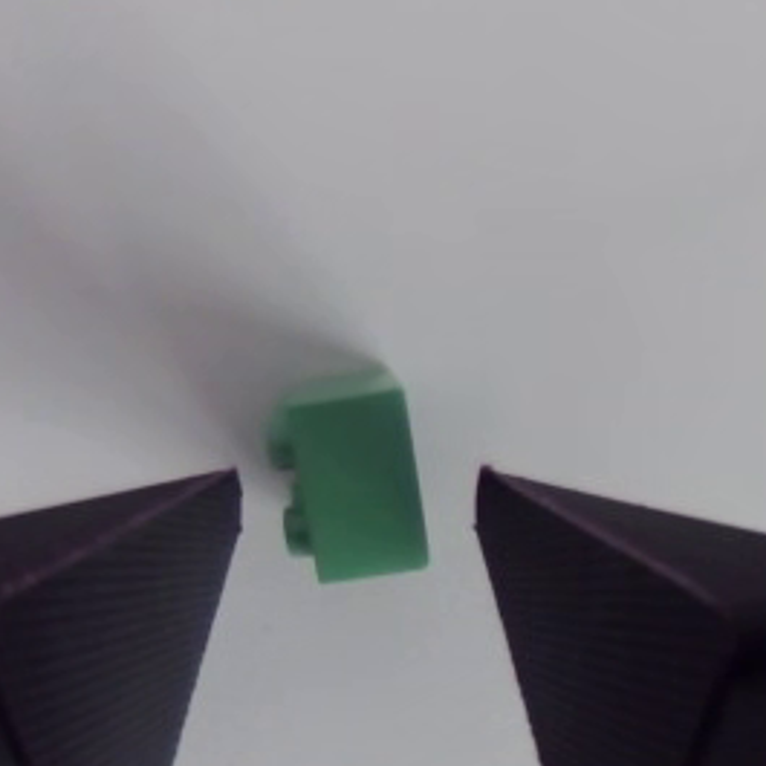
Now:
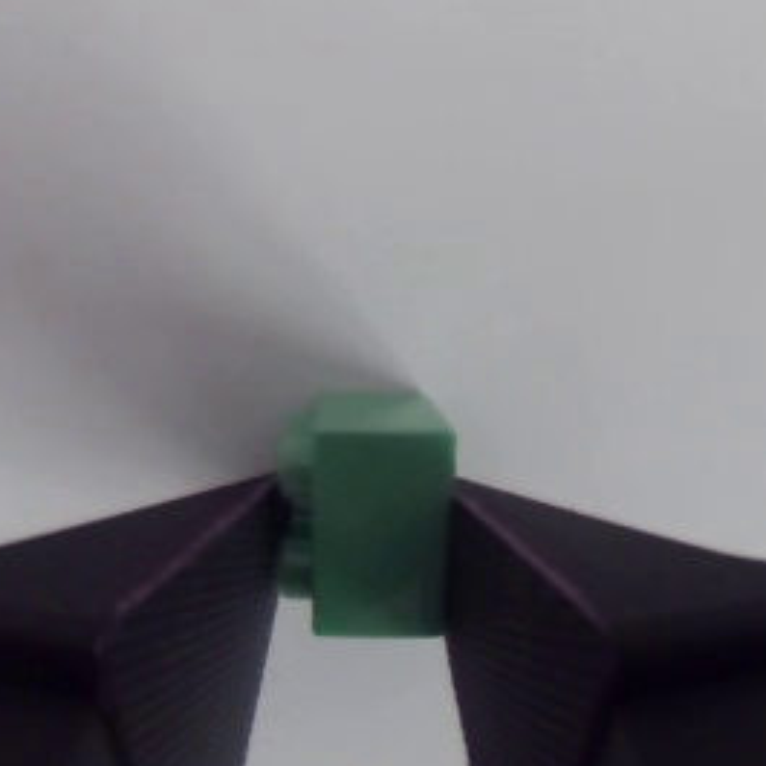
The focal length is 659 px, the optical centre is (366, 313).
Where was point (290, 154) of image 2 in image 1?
[275, 164]
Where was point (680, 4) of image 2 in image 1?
[627, 17]
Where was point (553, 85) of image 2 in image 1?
[507, 96]
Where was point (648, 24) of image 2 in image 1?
[596, 37]
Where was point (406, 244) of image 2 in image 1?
[376, 239]
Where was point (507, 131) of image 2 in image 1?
[465, 139]
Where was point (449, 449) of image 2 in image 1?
[406, 409]
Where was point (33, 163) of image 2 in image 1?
[52, 174]
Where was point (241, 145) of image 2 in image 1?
[232, 157]
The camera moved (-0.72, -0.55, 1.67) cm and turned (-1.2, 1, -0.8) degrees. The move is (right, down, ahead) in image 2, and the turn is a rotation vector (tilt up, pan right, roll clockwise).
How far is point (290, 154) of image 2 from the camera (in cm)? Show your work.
Same point in image 1: (275, 164)
Lens distortion: small
Corrected for the turn = (275, 164) rotated by (1.2, -1, 0.8) degrees = (265, 148)
Parallax in x = 265 - 290 = -25 px
Pixels from centre = 265 - 366 = -101 px
Depth = (focal length * move right - pixels from centre * move ahead) / parallax = (659 * (-0.72) - (-101) * 1.67) / (-25) = (-474.48 - (-168.67)) / (-25) = -305.81 / (-25) = 12.2 cm
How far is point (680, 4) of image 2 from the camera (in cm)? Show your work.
Same point in image 1: (627, 17)
Lens distortion: too large to triangulate
Estimated depth ≈ 11.8 cm
